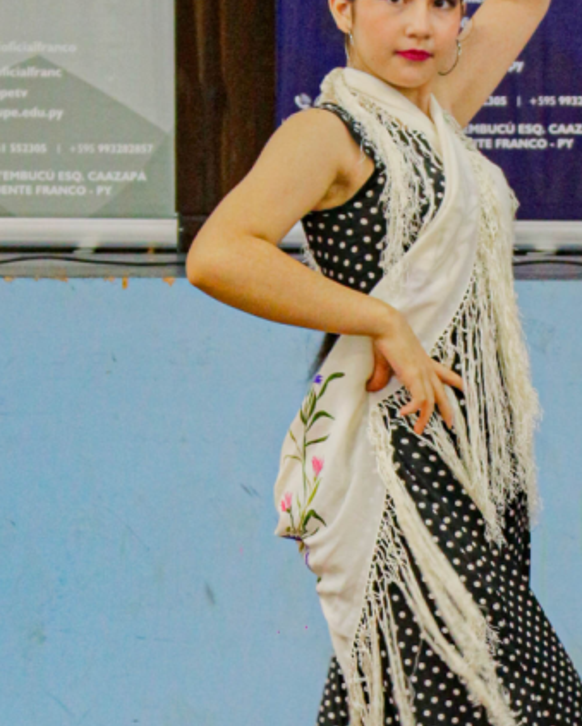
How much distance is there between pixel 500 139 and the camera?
1036cm

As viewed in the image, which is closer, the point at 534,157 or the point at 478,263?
the point at 478,263

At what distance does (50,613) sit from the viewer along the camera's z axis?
385 inches

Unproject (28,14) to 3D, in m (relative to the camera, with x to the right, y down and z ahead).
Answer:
(-0.62, -0.82, 10.51)

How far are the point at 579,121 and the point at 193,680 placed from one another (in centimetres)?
163

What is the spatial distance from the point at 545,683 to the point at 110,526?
2.70m

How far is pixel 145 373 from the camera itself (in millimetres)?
9684

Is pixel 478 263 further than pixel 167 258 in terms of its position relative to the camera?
No

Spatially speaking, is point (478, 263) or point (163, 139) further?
point (163, 139)

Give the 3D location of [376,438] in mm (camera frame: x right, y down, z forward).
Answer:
(138, 122, 7162)

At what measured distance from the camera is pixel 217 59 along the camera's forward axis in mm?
11674

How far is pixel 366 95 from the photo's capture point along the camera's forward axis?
721 centimetres

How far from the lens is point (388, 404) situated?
283 inches

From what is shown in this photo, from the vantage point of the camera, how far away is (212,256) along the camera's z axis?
22.4ft

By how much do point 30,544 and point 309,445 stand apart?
259 centimetres

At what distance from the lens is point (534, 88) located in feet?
33.8

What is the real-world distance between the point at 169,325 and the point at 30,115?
1.08 meters

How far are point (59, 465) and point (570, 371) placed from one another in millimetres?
1152

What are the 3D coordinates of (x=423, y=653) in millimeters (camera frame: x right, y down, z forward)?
(211, 462, 7083)

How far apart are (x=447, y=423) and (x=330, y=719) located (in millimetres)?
549

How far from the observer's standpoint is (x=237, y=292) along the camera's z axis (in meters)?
6.84
